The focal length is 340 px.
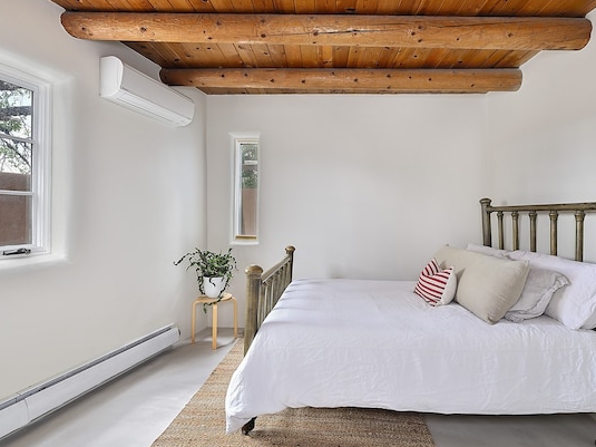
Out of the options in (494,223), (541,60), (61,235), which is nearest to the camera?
(61,235)

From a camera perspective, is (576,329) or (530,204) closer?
(576,329)

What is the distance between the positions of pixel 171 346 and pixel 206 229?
1.19 meters

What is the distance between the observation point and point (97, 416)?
2.06 meters

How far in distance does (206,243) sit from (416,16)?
275 cm

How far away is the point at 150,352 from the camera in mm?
2741

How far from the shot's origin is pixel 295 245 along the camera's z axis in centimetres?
356

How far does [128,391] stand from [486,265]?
244cm

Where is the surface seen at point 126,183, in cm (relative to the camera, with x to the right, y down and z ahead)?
(-128, -30, 259)

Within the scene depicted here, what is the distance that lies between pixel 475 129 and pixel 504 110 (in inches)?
13.1

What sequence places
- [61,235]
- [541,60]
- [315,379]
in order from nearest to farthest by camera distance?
[315,379], [61,235], [541,60]

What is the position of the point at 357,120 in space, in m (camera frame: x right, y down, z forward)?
(0.60, -1.04, 3.45)

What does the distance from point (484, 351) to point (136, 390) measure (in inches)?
85.2

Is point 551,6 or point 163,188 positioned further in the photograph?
point 163,188

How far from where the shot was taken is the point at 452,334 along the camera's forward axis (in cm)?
172

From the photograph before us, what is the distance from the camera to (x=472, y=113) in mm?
3357

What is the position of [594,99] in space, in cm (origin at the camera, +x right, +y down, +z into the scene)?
(181, -75, 203)

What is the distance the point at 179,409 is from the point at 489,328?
1852mm

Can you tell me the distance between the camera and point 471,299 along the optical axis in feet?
6.52

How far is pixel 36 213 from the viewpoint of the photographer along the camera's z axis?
6.80 ft

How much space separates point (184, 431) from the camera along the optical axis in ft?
6.25

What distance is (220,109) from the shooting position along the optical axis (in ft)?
11.8

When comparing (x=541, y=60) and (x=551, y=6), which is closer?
(x=551, y=6)
